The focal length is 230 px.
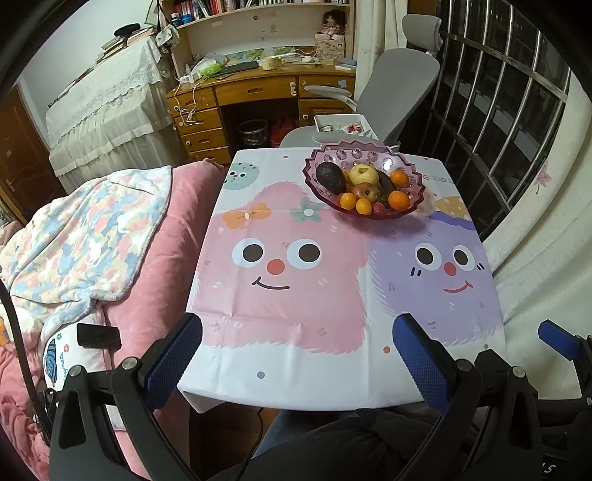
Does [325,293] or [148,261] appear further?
[148,261]

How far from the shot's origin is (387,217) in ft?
1.290

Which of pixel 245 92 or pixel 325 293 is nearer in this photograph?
pixel 325 293

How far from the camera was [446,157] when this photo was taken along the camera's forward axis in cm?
71.1

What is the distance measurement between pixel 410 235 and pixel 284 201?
0.965ft

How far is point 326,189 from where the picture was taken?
1.586 feet

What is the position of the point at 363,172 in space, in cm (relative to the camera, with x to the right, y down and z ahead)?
(15.8, -18.2, 48.7)

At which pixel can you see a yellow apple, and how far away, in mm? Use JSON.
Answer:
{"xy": [365, 174], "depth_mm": 470}

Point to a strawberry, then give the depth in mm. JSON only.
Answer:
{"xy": [377, 209], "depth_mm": 413}

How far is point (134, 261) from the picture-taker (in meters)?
0.597

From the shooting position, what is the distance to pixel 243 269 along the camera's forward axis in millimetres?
434

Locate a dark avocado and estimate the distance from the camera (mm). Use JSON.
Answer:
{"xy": [330, 177], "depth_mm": 452}

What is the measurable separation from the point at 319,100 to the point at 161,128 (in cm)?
105.2

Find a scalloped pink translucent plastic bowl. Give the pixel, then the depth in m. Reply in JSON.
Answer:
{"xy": [414, 202], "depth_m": 0.412}

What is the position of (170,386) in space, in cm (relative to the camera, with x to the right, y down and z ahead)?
(-5.3, 5.8, 7.4)

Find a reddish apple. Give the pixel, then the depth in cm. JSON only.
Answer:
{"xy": [366, 192], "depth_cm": 44.3}

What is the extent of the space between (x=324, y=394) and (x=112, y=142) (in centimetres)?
188.2

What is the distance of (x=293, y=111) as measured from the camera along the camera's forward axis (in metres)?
1.405

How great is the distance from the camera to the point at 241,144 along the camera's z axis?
62.50 inches

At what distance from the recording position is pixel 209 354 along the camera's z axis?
35.0 cm

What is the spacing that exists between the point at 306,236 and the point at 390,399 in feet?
1.145

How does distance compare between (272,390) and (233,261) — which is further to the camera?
(233,261)
